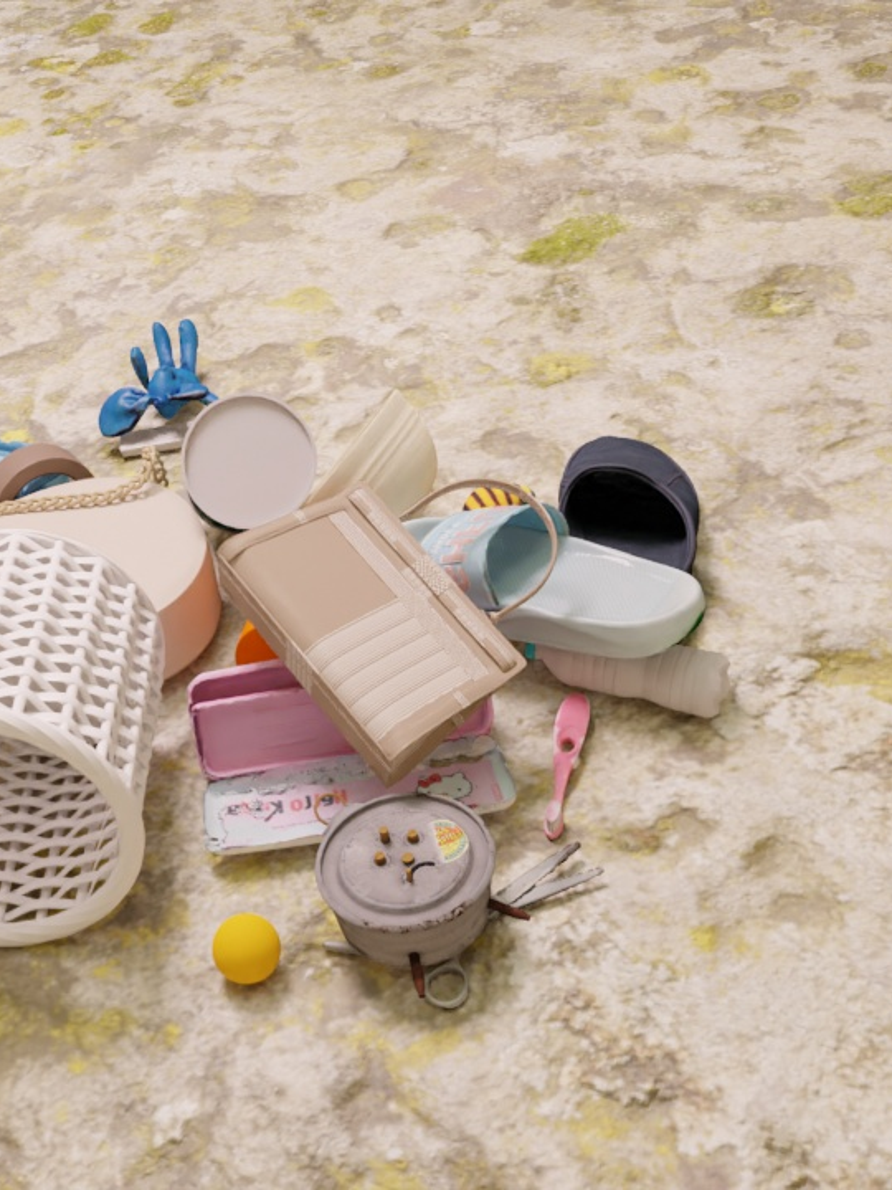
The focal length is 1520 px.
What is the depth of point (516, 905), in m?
0.891
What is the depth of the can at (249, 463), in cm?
117.1
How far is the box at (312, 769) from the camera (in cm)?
97.8
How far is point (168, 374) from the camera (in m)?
1.357
